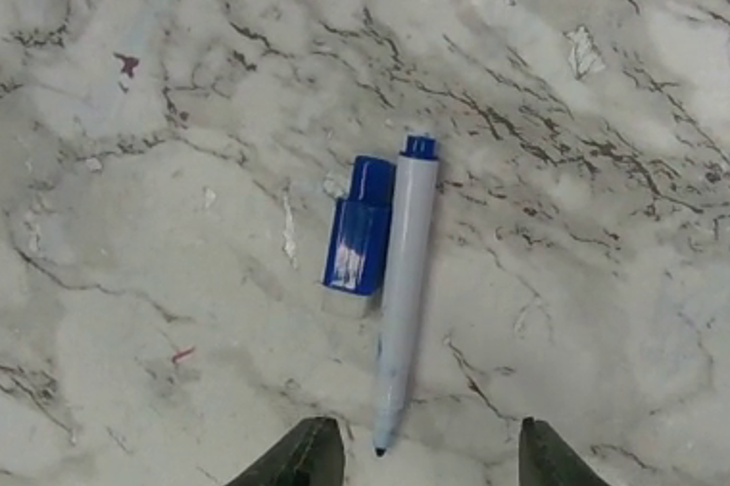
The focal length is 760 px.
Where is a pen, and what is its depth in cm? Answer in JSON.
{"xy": [419, 160], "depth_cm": 18.1}
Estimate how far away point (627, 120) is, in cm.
18.0
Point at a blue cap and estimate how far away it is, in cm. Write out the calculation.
Position in the image: (364, 212)
Opposite edges: (350, 293), (372, 159)
Size in pixels = sqrt((372 - 350)^2 + (293 - 159)^2) = 136 px
Physical size ≈ 3.3 cm
Depth = focal length * physical size / size in pixels = 760 * 3.3 / 136 = 18.4 cm
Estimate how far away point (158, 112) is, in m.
0.193
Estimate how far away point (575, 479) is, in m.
0.107
